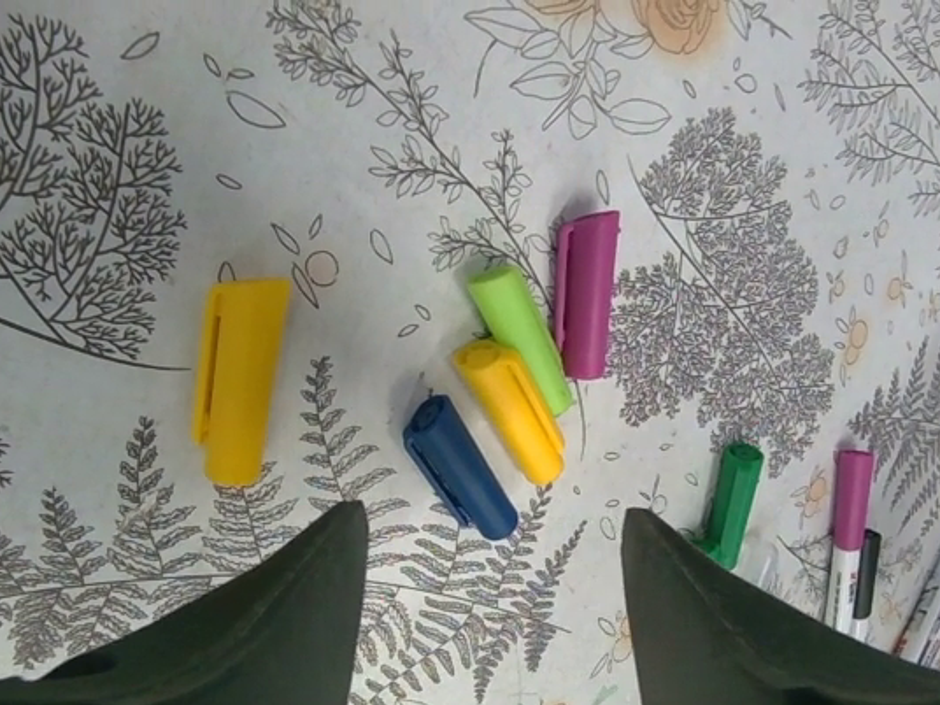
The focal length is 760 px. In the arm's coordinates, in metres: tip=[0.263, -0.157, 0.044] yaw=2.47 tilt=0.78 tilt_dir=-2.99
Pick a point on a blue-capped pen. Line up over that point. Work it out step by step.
Blue-capped pen: at (442, 448)
Going straight down, the gripper lands at: (416, 467)
Offset right in the picture: about 0.003 m
Offset up in the picture: about 0.005 m
Picture right, in the arm's axes = (cos(yaw), sin(yaw)) = (cos(2.47), sin(2.47)) = (-0.783, 0.622)
Picture up, in the arm's axes = (-sin(yaw), cos(yaw)) = (-0.622, -0.783)
Move = offset right * picture right + offset up * picture up = 0.003 * (-0.783, 0.622) + 0.005 * (-0.622, -0.783) = (-0.005, -0.002) m
New position = tip + move = (0.263, -0.157) + (-0.005, -0.002) = (0.258, -0.159) m
Length of the move = sqrt((-0.005)^2 + (-0.002)^2) = 0.005 m
Lined up already (within 0.02 m)? 0.005 < 0.02, so yes
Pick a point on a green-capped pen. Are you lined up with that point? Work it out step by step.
Green-capped pen: at (498, 288)
Going straight down, the gripper lands at: (416, 467)
Offset right in the picture: about 0.018 m
Offset up in the picture: about 0.041 m
Picture right, in the arm's axes = (cos(yaw), sin(yaw)) = (cos(2.47), sin(2.47)) = (-0.783, 0.622)
Picture up, in the arm's axes = (-sin(yaw), cos(yaw)) = (-0.622, -0.783)
Move = offset right * picture right + offset up * picture up = 0.018 * (-0.783, 0.622) + 0.041 * (-0.622, -0.783) = (-0.040, -0.021) m
New position = tip + move = (0.263, -0.157) + (-0.040, -0.021) = (0.223, -0.178) m
Length of the move = sqrt((-0.040)^2 + (-0.021)^2) = 0.045 m
Lined up (within 0.02 m)? 0.045 >= 0.02, so no
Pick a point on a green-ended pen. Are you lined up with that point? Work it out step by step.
Green-ended pen: at (740, 463)
Going straight down, the gripper lands at: (416, 467)
Offset right in the picture: about 0.111 m
Offset up in the picture: about -0.022 m
Picture right, in the arm's axes = (cos(yaw), sin(yaw)) = (cos(2.47), sin(2.47)) = (-0.783, 0.622)
Picture up, in the arm's axes = (-sin(yaw), cos(yaw)) = (-0.622, -0.783)
Move = offset right * picture right + offset up * picture up = 0.111 * (-0.783, 0.622) + (-0.022) * (-0.622, -0.783) = (-0.073, 0.086) m
New position = tip + move = (0.263, -0.157) + (-0.073, 0.086) = (0.190, -0.071) m
Length of the move = sqrt((-0.073)^2 + 0.086^2) = 0.113 m
Lined up (within 0.02 m)? 0.113 >= 0.02, so no
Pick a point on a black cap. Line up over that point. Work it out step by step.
Black cap: at (870, 535)
Going straight down, the gripper lands at: (416, 467)
Offset right in the picture: about 0.198 m
Offset up in the picture: about -0.072 m
Picture right, in the arm's axes = (cos(yaw), sin(yaw)) = (cos(2.47), sin(2.47)) = (-0.783, 0.622)
Picture up, in the arm's axes = (-sin(yaw), cos(yaw)) = (-0.622, -0.783)
Move = offset right * picture right + offset up * picture up = 0.198 * (-0.783, 0.622) + (-0.072) * (-0.622, -0.783) = (-0.110, 0.180) m
New position = tip + move = (0.263, -0.157) + (-0.110, 0.180) = (0.153, 0.023) m
Length of the move = sqrt((-0.110)^2 + 0.180^2) = 0.211 m
Lined up already (within 0.02 m)? 0.211 >= 0.02, so no
